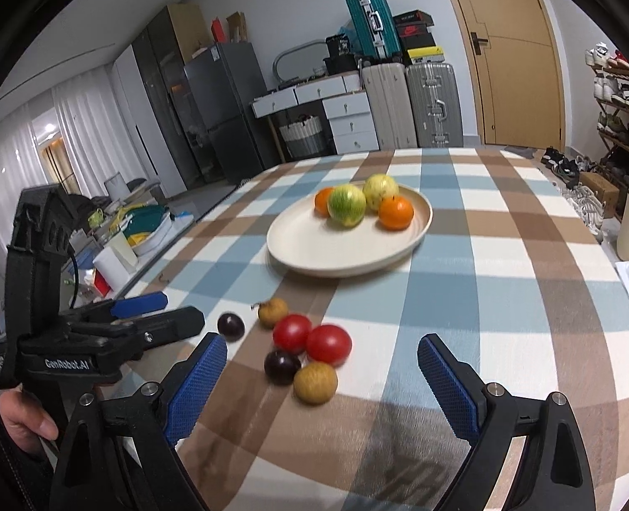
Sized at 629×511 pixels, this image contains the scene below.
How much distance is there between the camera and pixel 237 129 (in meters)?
2.102

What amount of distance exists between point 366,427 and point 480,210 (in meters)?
0.306

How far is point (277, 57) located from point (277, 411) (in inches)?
103.27

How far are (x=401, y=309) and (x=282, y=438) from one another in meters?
0.144

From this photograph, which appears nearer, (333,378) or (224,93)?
(333,378)

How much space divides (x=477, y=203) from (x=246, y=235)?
364 millimetres

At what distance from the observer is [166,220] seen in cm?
88.7

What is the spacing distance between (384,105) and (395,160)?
161.2cm

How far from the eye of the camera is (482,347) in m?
0.154

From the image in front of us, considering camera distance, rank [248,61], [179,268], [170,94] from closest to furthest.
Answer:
[179,268] < [248,61] < [170,94]

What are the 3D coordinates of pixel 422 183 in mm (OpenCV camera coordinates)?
(184, -127, 400)

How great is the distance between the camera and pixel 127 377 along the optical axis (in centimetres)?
22.0

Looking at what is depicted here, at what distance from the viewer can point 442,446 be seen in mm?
110

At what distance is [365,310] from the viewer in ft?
0.727

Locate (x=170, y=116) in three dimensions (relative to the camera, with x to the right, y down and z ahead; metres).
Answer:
(-1.814, -1.773, 2.487)

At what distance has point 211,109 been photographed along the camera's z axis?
2.036 metres

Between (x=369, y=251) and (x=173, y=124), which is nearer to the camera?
(x=369, y=251)

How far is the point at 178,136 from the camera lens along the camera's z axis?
266.8cm

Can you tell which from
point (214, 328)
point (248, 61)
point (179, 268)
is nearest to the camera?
point (214, 328)

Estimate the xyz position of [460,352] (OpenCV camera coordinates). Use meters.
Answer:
(0.109, 0.071, 0.159)

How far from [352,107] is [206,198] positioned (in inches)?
75.42

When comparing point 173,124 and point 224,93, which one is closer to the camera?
point 224,93

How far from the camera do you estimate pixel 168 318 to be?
0.462 feet
